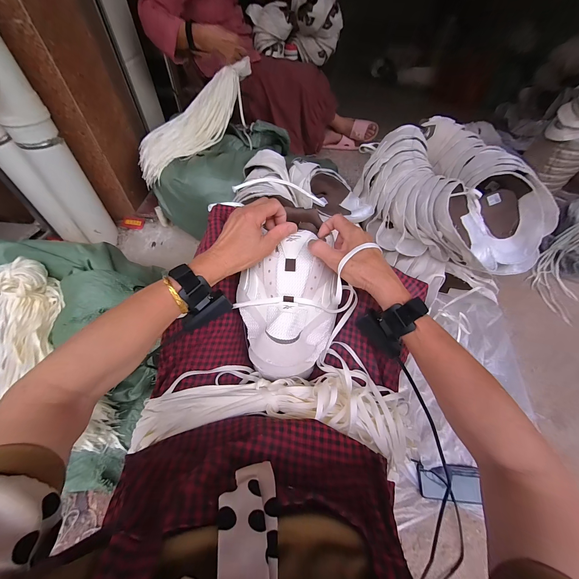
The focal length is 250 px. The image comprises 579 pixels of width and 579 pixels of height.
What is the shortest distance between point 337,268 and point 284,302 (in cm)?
9.2

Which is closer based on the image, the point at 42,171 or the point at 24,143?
the point at 24,143

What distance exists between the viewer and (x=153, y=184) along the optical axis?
2.755 ft

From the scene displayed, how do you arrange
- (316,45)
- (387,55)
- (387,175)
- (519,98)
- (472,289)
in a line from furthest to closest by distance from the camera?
(387,55), (519,98), (316,45), (472,289), (387,175)

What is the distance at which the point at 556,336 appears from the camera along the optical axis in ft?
2.61

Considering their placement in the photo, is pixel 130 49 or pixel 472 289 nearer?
pixel 472 289

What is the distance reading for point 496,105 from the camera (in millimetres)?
1672

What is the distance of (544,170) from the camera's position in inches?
38.97

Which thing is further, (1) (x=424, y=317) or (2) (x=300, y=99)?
(2) (x=300, y=99)

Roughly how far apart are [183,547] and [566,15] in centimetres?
270.3

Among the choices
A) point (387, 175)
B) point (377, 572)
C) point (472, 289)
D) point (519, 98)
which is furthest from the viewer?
point (519, 98)

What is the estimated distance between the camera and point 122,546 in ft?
0.52

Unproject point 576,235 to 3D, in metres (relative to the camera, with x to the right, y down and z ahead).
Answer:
(0.993, -0.187, 0.863)

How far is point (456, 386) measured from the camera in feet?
0.84

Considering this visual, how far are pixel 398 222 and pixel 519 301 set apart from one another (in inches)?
25.59

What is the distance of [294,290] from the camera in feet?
1.19

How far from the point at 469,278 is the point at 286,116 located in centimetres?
101.5

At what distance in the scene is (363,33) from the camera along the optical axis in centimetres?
195.6

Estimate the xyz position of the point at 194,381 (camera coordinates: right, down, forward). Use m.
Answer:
(-0.141, 0.137, 0.372)

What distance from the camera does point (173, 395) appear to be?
364 mm

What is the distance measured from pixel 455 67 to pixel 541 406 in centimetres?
197.4

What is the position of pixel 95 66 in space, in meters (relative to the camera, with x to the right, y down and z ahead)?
(-0.601, -0.691, 0.774)

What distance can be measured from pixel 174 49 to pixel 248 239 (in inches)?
36.15
